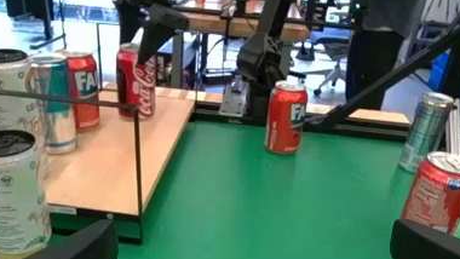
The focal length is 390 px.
If the red can @ (442, 190) were removed, would the number of items to the right of the gripper, from the camera's view, go down?
yes

To pass between the white can @ (4, 157) and the red can @ (442, 190) without going around either, which side of the white can @ (4, 157) should the fingers skim past, right or left?
right

